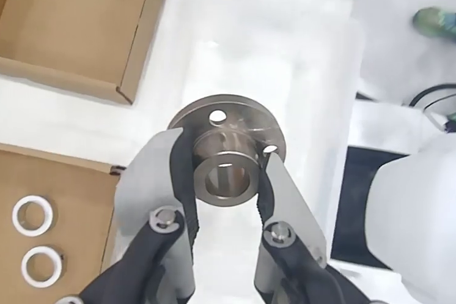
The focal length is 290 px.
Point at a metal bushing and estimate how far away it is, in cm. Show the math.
Location: (233, 131)
Endpoints: (211, 96), (252, 197)
Size in pixels = √((252 - 211)² + (197 - 96)²) = 109 px
Actual size ≈ 4.7 cm
Distance = focal length · actual size / size in pixels = 290 · 4.7 / 109 = 12.5 cm
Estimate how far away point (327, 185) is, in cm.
33.1
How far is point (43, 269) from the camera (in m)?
0.357
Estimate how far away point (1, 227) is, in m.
0.358
